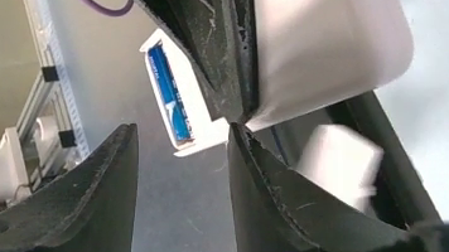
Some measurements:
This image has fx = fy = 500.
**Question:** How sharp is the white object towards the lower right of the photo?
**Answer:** Blurred

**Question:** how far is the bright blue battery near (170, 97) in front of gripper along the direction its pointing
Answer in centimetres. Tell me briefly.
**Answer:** 4.4 cm more.

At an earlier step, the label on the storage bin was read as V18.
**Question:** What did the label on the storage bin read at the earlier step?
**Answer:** The label on the storage bin read V18.

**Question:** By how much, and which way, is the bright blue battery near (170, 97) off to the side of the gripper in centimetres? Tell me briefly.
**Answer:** My estimate is 0.6 cm to the left.

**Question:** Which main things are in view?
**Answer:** Black gripper parts, a blue cylindrical object in a white holder, a grey surface, white objects and a purple cable

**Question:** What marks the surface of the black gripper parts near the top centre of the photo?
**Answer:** Pale scuffs and specks

